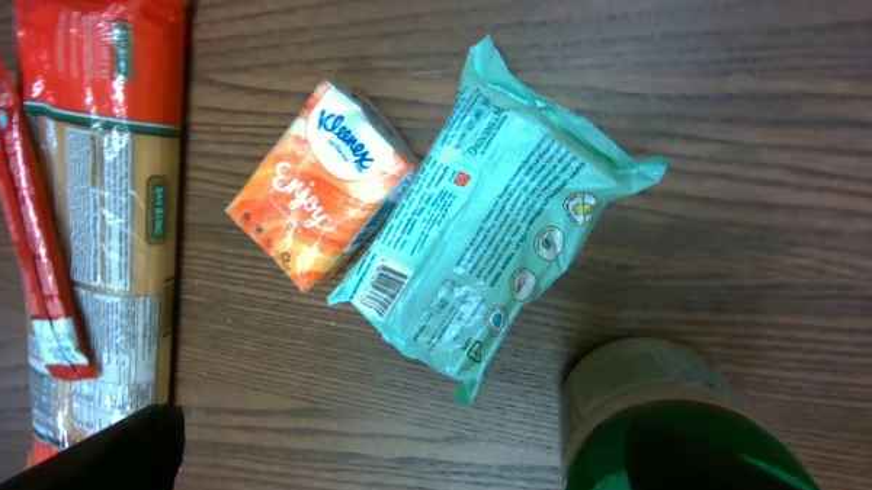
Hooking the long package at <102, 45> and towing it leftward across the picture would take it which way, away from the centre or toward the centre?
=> away from the centre
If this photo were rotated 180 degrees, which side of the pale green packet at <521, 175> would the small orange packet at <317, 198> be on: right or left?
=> right
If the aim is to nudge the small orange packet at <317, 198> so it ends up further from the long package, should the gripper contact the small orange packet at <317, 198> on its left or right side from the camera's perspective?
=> left
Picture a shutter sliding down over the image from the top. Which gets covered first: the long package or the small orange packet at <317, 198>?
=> the long package
